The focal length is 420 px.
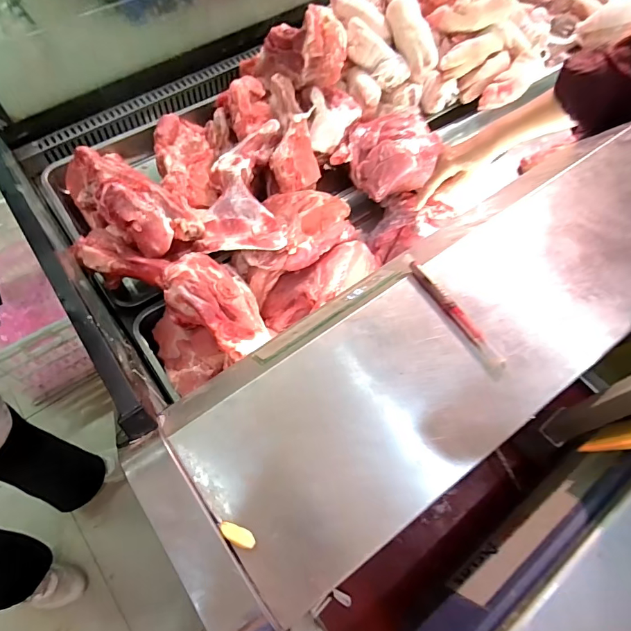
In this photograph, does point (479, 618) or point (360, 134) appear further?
point (360, 134)

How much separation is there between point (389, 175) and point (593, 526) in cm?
65.4

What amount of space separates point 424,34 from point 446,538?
37.50 inches

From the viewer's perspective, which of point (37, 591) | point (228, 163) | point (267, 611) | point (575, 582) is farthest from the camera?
point (37, 591)

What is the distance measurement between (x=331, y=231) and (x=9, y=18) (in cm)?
134.6

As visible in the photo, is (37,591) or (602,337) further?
(37,591)

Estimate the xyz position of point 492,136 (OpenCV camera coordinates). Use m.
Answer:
(0.265, -0.269, 0.675)

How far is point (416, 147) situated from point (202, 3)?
24.26 inches

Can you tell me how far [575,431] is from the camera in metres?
0.454

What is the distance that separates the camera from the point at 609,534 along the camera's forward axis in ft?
1.114

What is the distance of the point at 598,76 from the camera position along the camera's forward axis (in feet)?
2.031

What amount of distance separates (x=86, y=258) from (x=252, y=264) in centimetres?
26.0

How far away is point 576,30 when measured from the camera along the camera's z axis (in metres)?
1.193

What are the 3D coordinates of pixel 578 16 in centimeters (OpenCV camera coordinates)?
(71.6, -81.4, 126.0)

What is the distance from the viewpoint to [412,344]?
41.2cm

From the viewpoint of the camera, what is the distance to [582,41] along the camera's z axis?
1184 millimetres

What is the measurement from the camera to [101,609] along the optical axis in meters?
1.052

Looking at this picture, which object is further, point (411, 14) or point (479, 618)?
point (411, 14)

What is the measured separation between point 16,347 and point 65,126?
1.947 feet

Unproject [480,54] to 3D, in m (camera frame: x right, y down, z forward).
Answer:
(0.353, -0.563, 0.977)

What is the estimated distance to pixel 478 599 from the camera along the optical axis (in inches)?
13.72

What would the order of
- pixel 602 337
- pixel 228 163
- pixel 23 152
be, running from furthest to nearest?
pixel 23 152 → pixel 228 163 → pixel 602 337

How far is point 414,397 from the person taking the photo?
0.390m
